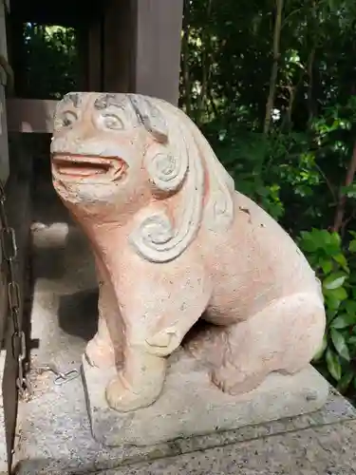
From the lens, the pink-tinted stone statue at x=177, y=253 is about 112.4 cm away.
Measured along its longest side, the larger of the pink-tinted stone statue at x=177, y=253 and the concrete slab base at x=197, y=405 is the pink-tinted stone statue.
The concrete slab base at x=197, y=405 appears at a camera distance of 125.0 cm.
